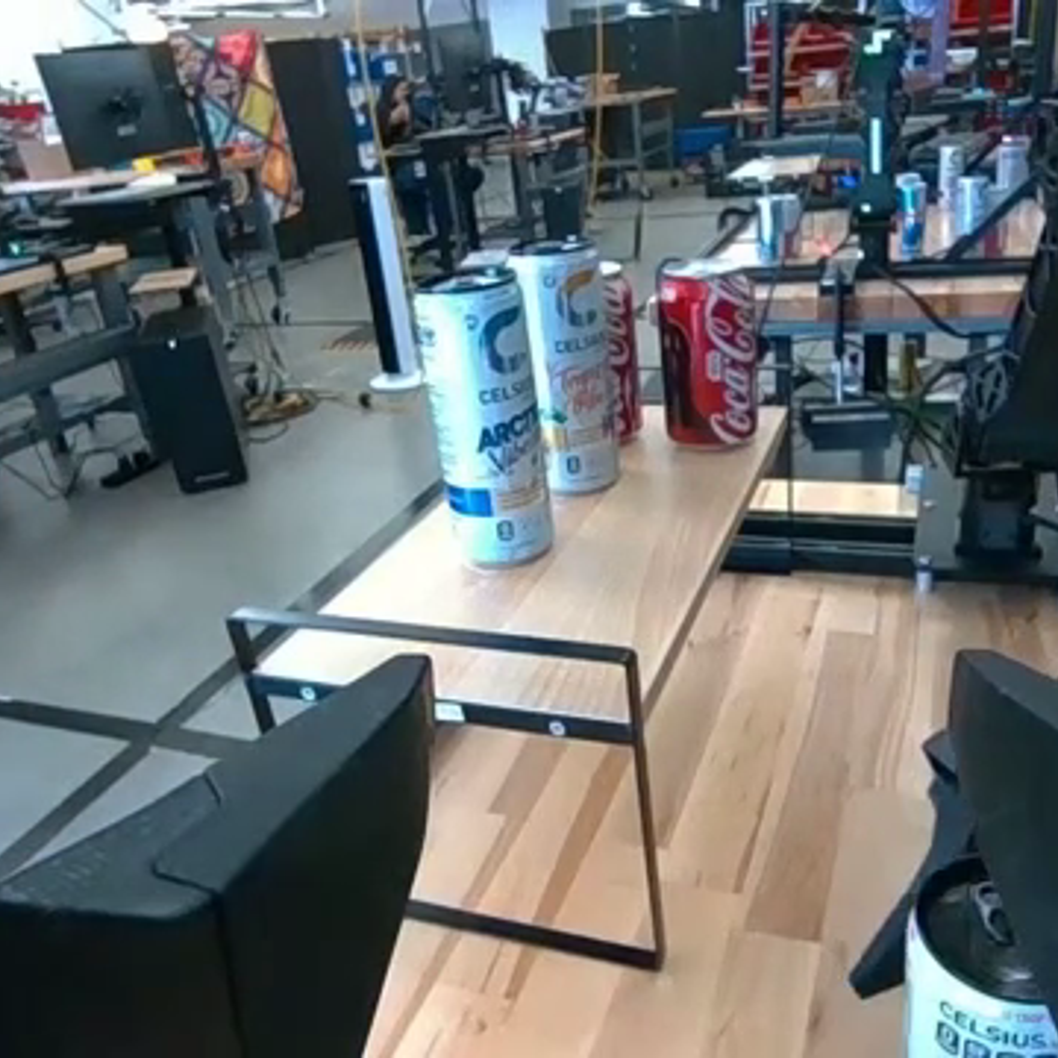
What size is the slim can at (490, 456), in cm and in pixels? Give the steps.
True span: about 15.7 cm
Edges: (462, 276), (508, 566)
Apparent span = sqrt((508 - 462)^2 + (566 - 276)^2) = 294 px
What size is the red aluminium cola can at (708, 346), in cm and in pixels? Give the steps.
True span: about 12.3 cm
Edges: (708, 263), (708, 445)
Apparent span = 445 - 263 = 182 px
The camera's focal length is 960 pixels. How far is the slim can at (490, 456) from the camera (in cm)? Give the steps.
Depth = focal length * true span / apparent span = 960 * 15.7 / 294 = 51.3 cm
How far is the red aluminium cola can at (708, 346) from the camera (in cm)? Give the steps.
Depth = focal length * true span / apparent span = 960 * 12.3 / 182 = 64.9 cm
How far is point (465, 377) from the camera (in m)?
0.487
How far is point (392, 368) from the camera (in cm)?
476.7
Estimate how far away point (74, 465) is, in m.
3.784
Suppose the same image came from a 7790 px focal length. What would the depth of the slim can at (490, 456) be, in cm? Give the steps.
Depth = focal length * true span / apparent span = 7790 * 15.7 / 294 = 416.0 cm
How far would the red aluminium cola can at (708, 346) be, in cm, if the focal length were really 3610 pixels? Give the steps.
Depth = focal length * true span / apparent span = 3610 * 12.3 / 182 = 244.0 cm
